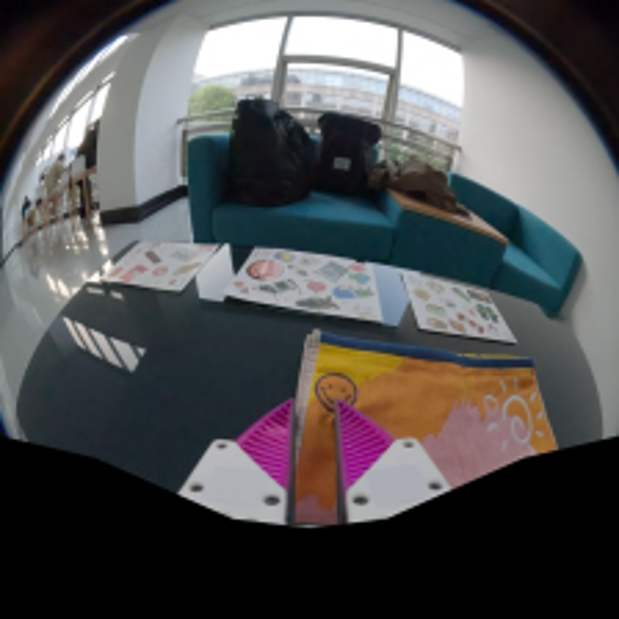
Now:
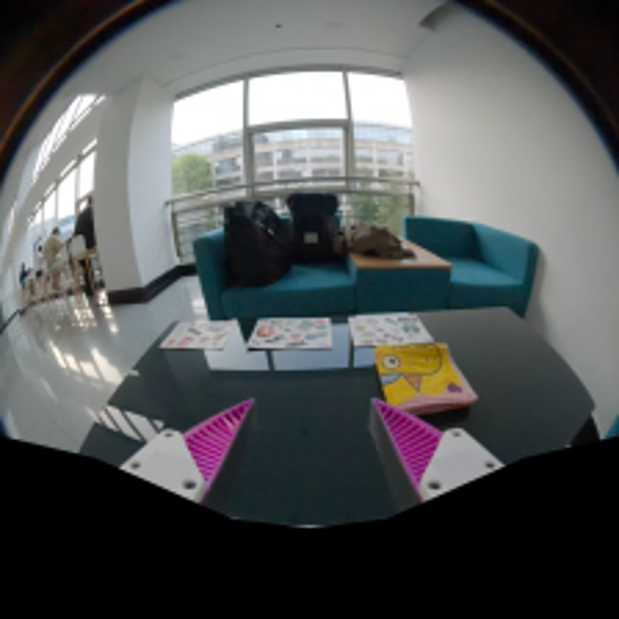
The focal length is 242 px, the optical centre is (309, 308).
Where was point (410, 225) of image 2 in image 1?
[456, 184]
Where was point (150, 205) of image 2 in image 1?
[160, 122]
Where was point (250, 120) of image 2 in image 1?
[287, 49]
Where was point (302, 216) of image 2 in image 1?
[335, 138]
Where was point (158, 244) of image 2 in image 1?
[163, 162]
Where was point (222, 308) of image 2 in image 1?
[212, 228]
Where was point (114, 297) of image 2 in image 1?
[106, 216]
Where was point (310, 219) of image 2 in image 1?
[345, 143]
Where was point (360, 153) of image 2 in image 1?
[403, 102]
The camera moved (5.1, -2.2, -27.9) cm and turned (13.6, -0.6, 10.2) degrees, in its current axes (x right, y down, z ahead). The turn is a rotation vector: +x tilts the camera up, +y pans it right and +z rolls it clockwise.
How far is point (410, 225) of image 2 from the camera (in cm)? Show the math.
Same point in image 1: (456, 184)
Lens distortion: too large to triangulate
Depth ≈ 149.2 cm
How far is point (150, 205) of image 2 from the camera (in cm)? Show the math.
Same point in image 1: (160, 122)
Lens distortion: too large to triangulate
Depth ≈ 228.3 cm
